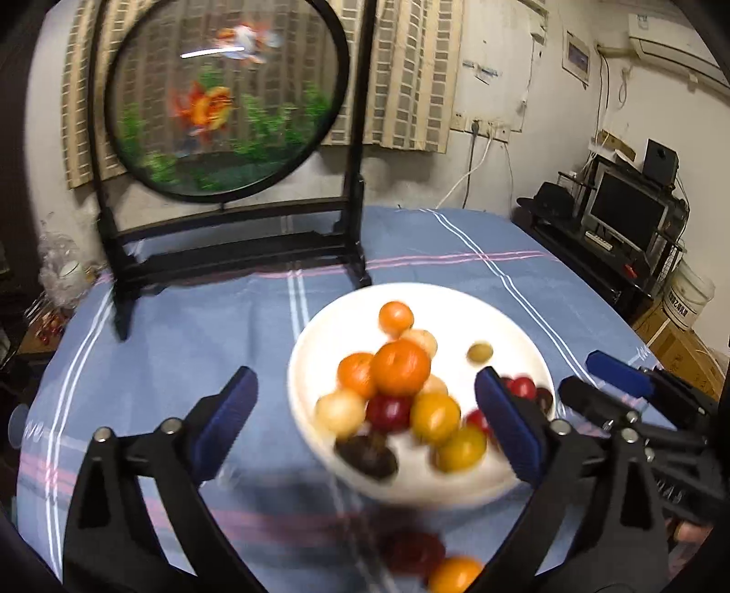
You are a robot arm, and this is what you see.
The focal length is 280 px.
1. Give me the range from the camera to point (496, 235). I need it in cm. A rough figure will do. Digits only.
53
2. Let me know the depth of point (331, 314). I need it in cm. A rough figure will do. Digits only.
29
3. If you measured from the camera, would point (407, 504) or point (443, 386) be closer?
point (407, 504)
4. How far into the scene is point (556, 417), counting from the camera? I need it in cm. A rough figure will do. Digits only.
22
5. So how far is point (381, 136) from point (556, 417)? I need it in cm. A rough figure will do. Digits only.
88
6. Point (204, 218) and point (381, 136): which one is nearer to the camera?
point (204, 218)
